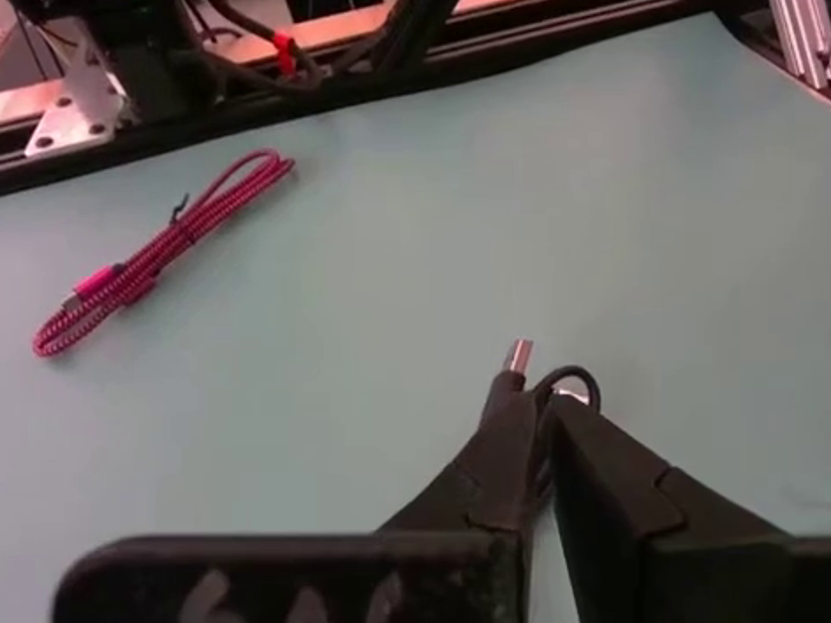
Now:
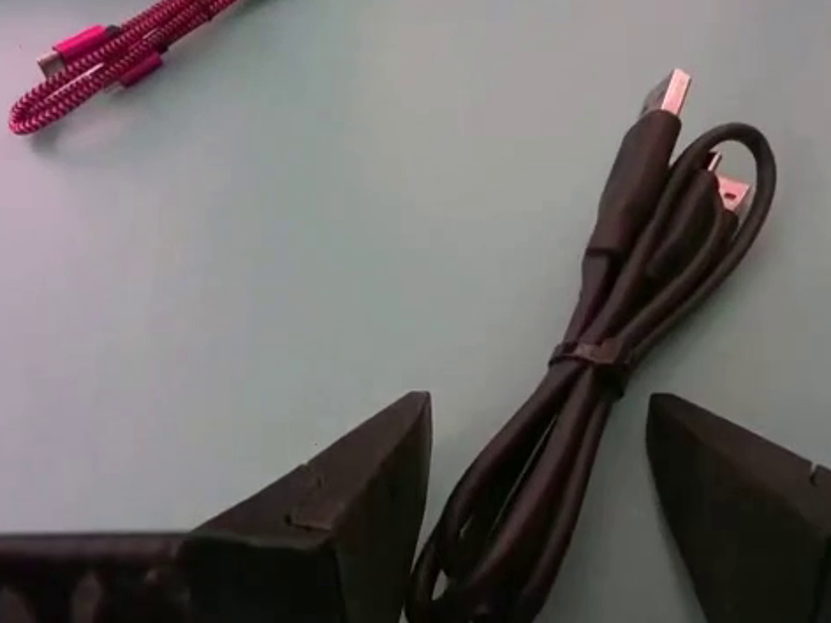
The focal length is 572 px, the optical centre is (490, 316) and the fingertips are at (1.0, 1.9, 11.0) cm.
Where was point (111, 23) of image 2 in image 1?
[118, 261]
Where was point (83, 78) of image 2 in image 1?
[95, 311]
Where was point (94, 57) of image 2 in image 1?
[104, 293]
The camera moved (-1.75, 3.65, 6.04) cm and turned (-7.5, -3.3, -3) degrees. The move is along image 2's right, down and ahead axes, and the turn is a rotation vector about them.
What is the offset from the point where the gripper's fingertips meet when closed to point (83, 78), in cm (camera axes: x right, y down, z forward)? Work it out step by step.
In image 1: (95, 311)
Lens distortion: small
With the camera's turn undone = (95, 311) rotated by (7.5, 3.3, 3) degrees = (140, 218)
Parallax in y = 218 − 78 = 140 px
Pixels from centre = 218 − 316 = -98 px
Depth = (focal length × move down − pixels from centre × move ahead) / parallax = (572 × 3.65 − (-98) × 6.04) / 140 = (2087.8 − (-591.92)) / 140 = 2679.72 / 140 = 19.1 cm
Right of the camera ≈ -13.8 cm
Down from the camera ≈ -8.1 cm
Offset = (right, down, depth) − fingertips = (-13.8, -8.1, 19.1) − (1.0, 1.9, 11.0) = (-14.8, -10.0, 8.1) cm
Would the fingertips close on that exact spot? no
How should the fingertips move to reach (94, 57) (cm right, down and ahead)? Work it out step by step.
In image 1: (104, 293)
Lens distortion: small
With the camera's turn undone = (104, 293) rotated by (7.5, 3.3, 3) degrees = (148, 200)
Parallax in y = 200 − 57 = 143 px
Pixels from centre = 200 − 316 = -116 px
Depth = (focal length × move down − pixels from centre × move ahead) / parallax = (572 × 3.65 − (-116) × 6.04) / 143 = (2087.8 − (-700.64)) / 143 = 2788.44 / 143 = 19.5 cm
Right of the camera ≈ -13.7 cm
Down from the camera ≈ -9.0 cm
Offset = (right, down, depth) − fingertips = (-13.7, -9.0, 19.5) − (1.0, 1.9, 11.0) = (-14.7, -10.9, 8.5) cm
Would the fingertips close on that exact spot? no
